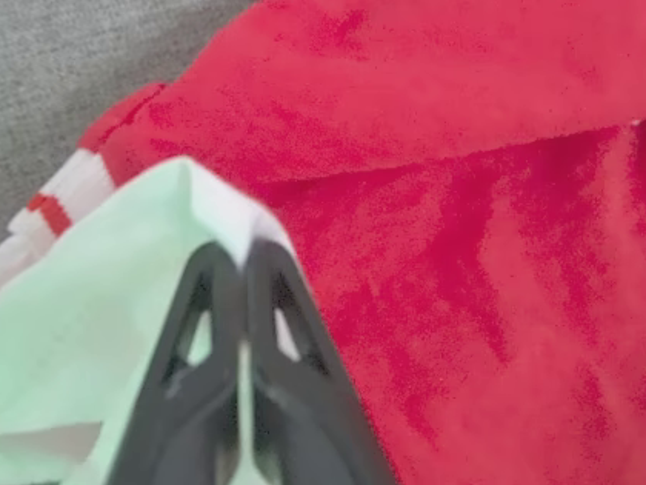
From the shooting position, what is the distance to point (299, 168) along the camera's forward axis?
0.17m

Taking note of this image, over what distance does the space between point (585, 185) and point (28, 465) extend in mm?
153

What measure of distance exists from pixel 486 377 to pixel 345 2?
9.6 centimetres

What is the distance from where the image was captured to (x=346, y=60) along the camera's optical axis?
17.3cm

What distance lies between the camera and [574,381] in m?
0.20

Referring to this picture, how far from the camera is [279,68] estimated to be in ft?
0.55

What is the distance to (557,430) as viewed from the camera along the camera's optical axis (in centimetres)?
19.4

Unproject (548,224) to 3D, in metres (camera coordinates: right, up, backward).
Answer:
(0.058, 0.005, -0.203)

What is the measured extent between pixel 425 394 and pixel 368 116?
6.5 cm

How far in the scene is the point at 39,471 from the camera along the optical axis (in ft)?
0.48

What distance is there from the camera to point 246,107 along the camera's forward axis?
0.16 m

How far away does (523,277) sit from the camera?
0.645ft

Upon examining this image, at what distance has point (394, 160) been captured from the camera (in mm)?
174

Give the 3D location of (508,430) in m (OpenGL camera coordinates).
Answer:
(0.043, -0.043, -0.187)

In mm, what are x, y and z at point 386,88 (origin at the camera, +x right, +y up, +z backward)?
(14, 35, -170)
